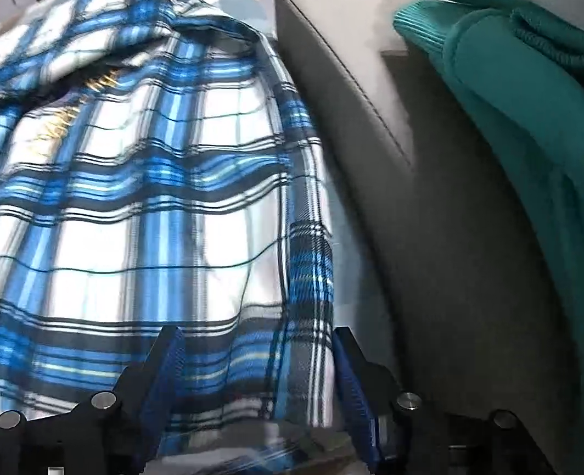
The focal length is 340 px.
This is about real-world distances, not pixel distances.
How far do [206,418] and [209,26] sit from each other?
0.851 ft

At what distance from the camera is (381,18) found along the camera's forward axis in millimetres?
169

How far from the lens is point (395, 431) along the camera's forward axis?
0.066 m

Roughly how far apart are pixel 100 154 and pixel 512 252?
0.210 m

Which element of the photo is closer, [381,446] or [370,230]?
[381,446]

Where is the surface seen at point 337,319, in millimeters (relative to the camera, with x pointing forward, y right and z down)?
(142, 20, 35)

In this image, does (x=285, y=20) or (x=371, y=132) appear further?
(x=285, y=20)

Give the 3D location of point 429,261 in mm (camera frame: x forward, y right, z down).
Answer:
(113, 49, 8)

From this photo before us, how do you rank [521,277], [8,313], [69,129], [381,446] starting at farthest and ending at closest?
[69,129]
[8,313]
[521,277]
[381,446]

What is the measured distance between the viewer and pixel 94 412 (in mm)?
61

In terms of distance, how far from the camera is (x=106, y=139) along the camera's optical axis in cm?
17.9

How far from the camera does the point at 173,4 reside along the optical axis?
0.719 ft

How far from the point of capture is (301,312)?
0.114 meters

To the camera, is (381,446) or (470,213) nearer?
(381,446)

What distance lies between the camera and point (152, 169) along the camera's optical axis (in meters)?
0.162

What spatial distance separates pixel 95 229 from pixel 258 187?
8.6 centimetres

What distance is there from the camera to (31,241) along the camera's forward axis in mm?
145

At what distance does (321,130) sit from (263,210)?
67 millimetres

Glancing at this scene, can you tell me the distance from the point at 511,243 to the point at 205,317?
0.122 meters

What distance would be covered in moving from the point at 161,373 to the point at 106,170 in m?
0.134

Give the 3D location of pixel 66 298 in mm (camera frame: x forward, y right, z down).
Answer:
(134, -107, 29)

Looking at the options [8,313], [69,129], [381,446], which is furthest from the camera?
[69,129]

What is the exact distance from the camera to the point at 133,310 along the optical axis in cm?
13.5
